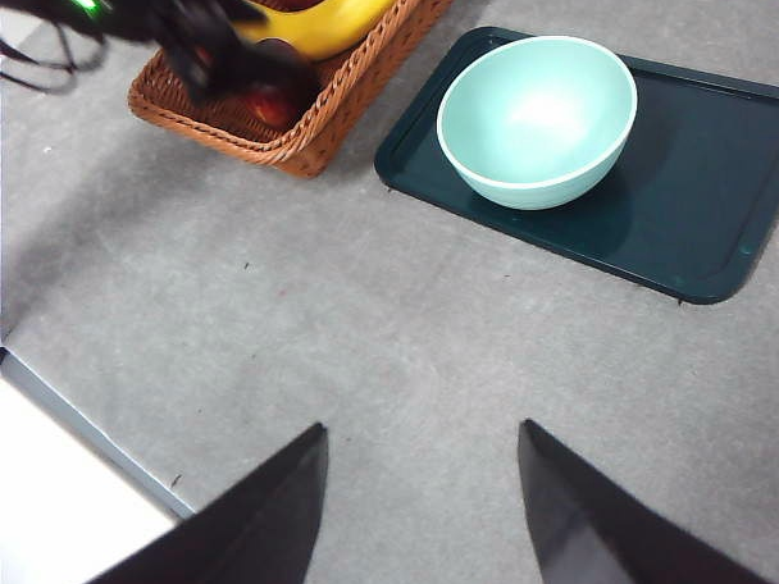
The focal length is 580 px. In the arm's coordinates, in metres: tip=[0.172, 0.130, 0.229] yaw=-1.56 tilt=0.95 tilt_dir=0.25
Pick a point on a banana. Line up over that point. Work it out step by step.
Banana: pixel (335, 24)
Spot straight below the gripper: (546, 562)
Offset right in the picture ≈ -0.120 m
Offset up in the picture ≈ 0.395 m
Picture right, in the arm's axes = (cos(yaw), sin(yaw)) = (cos(-1.56), sin(-1.56)) = (0.011, -1.000)
Picture up, in the arm's axes = (-sin(yaw), cos(yaw)) = (1.000, 0.011)
Move = offset right × picture right + offset up × picture up = -0.120 × (0.011, -1.000) + 0.395 × (1.000, 0.011) = (0.394, 0.124) m
Goal = tip + move = (0.172, 0.130) + (0.394, 0.124) = (0.566, 0.254) m
Length of the move = √(0.394² + 0.124²) = 0.413 m
Lined up already (within 0.02 m)? 0.413 ≥ 0.02, so no
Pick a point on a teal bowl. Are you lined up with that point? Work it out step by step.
Teal bowl: pixel (536, 118)
Spot straight below the gripper: (546, 562)
Offset right in the picture ≈ 0.027 m
Offset up in the picture ≈ 0.281 m
Picture right, in the arm's axes = (cos(yaw), sin(yaw)) = (cos(-1.56), sin(-1.56)) = (0.011, -1.000)
Picture up, in the arm's axes = (-sin(yaw), cos(yaw)) = (1.000, 0.011)
Move = offset right × picture right + offset up × picture up = 0.027 × (0.011, -1.000) + 0.281 × (1.000, 0.011) = (0.281, -0.024) m
Goal = tip + move = (0.172, 0.130) + (0.281, -0.024) = (0.453, 0.106) m
Length of the move = √(0.281² + (-0.024)²) = 0.282 m
Lined up (within 0.02 m)? 0.282 ≥ 0.02, so no
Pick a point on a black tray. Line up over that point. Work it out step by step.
Black tray: pixel (679, 219)
Spot straight below the gripper: (546, 562)
Offset right in the picture ≈ 0.103 m
Offset up in the picture ≈ 0.190 m
Picture right, in the arm's axes = (cos(yaw), sin(yaw)) = (cos(-1.56), sin(-1.56)) = (0.011, -1.000)
Picture up, in the arm's axes = (-sin(yaw), cos(yaw)) = (1.000, 0.011)
Move = offset right × picture right + offset up × picture up = 0.103 × (0.011, -1.000) + 0.190 × (1.000, 0.011) = (0.191, -0.101) m
Goal = tip + move = (0.172, 0.130) + (0.191, -0.101) = (0.363, 0.029) m
Length of the move = √(0.191² + (-0.101)²) = 0.216 m
Lined up already (within 0.02 m)? 0.216 ≥ 0.02, so no
